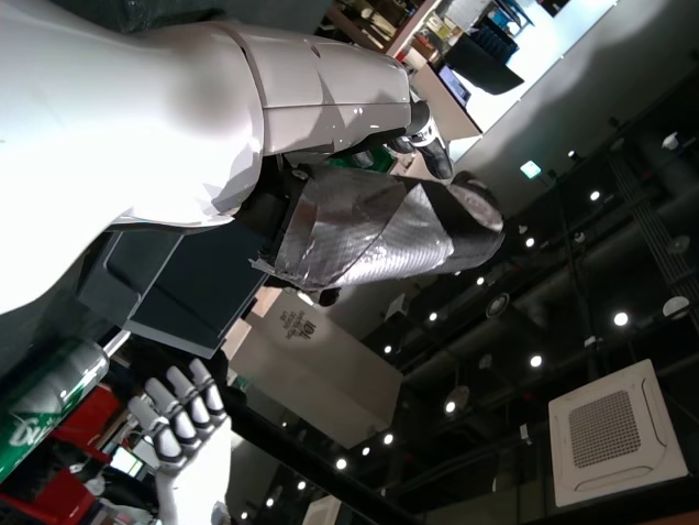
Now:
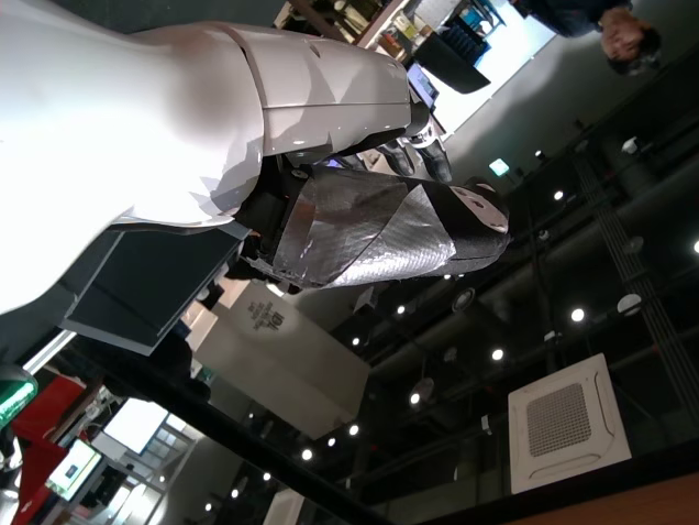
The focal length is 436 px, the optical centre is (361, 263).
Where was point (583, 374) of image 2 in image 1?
[628, 381]
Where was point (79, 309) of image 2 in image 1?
[141, 310]
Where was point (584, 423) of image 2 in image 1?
[632, 432]
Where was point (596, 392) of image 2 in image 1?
[644, 400]
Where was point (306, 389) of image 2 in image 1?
[338, 397]
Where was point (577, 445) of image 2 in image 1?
[625, 456]
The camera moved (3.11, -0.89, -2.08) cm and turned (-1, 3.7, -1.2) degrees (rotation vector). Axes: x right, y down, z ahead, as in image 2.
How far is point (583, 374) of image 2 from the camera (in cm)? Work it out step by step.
Match in image 1: (628, 381)
Lens distortion: small
Corrected for the turn = (628, 381) rotated by (1, -3.7, 1.2) degrees = (587, 374)
Shift in x = 587 - 583 = 4 px, too small to triangulate
Depth by eye ~ 341.6 cm
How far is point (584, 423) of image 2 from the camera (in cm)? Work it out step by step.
Match in image 1: (632, 432)
Lens distortion: small
Corrected for the turn = (632, 432) rotated by (1, -3.7, 1.2) degrees = (590, 422)
Shift in x = 590 - 584 = 6 px, too small to triangulate
Depth by eye ~ 313.1 cm
